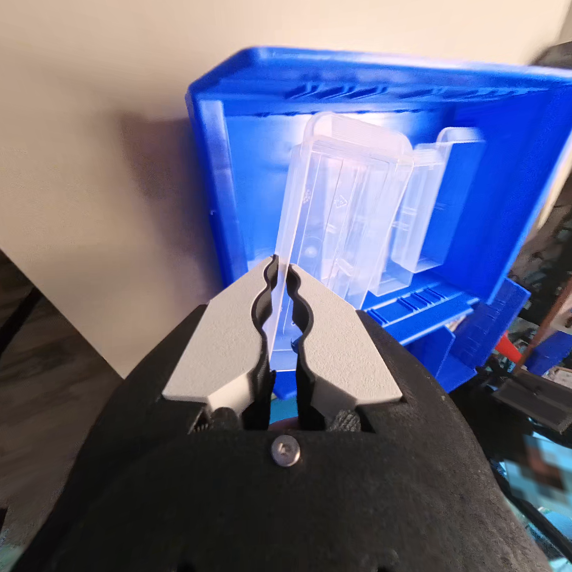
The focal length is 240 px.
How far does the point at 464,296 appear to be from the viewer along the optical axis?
0.30 m

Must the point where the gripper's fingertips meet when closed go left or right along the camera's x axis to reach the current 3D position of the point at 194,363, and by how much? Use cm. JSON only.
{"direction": "left", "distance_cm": 2.6}

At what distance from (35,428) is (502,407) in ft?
8.00

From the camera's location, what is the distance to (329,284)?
203 mm

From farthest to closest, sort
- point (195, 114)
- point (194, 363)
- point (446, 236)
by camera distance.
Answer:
point (446, 236)
point (195, 114)
point (194, 363)

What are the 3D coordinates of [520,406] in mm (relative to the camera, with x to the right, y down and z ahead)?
(1226, 631, 1256)

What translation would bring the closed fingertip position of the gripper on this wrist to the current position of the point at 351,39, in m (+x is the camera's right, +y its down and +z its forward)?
(0.053, -0.177, 0.034)

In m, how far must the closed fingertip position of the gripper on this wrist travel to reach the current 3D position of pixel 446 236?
0.26

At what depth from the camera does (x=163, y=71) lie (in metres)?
0.15

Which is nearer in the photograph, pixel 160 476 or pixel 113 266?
pixel 160 476

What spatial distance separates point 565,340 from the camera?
1566 millimetres

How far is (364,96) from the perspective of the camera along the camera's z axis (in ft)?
0.54

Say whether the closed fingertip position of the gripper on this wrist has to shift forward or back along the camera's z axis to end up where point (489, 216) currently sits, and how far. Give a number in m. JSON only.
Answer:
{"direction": "forward", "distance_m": 0.112}

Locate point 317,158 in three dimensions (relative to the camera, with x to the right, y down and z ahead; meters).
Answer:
(0.019, -0.078, 0.146)

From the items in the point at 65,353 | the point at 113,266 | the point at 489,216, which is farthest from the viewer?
the point at 65,353

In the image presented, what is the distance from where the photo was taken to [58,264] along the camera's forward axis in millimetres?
173

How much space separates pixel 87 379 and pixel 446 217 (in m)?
1.49

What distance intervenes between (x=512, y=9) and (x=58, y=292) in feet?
1.58

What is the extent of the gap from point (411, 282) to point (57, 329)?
1302 millimetres

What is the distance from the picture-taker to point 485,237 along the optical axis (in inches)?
10.83

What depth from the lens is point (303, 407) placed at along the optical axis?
22.2 cm

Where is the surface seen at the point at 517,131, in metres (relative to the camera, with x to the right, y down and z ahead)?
(0.218, -0.145, 0.225)

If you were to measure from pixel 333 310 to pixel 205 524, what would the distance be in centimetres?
7.1

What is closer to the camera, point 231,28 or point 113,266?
point 231,28

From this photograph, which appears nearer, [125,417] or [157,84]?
[125,417]

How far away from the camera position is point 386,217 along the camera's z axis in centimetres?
18.6

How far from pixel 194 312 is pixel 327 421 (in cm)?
6.1
